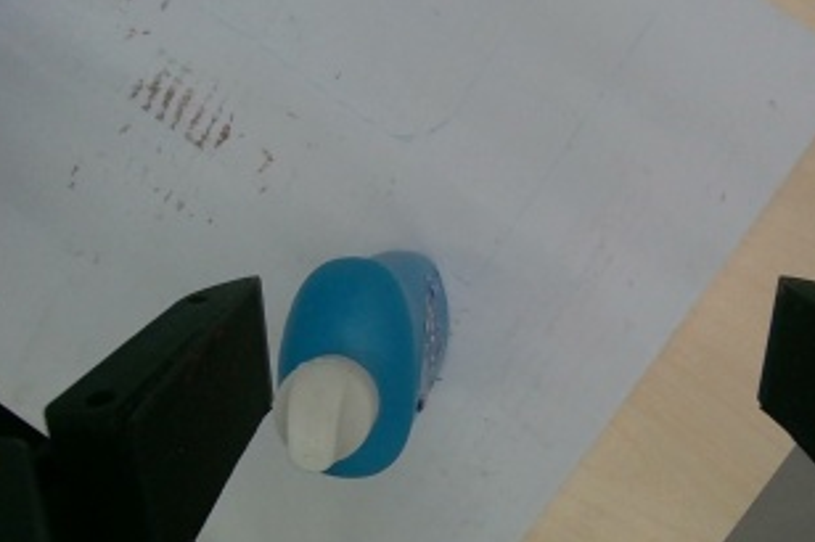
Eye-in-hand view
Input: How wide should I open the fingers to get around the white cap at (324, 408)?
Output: 32 millimeters
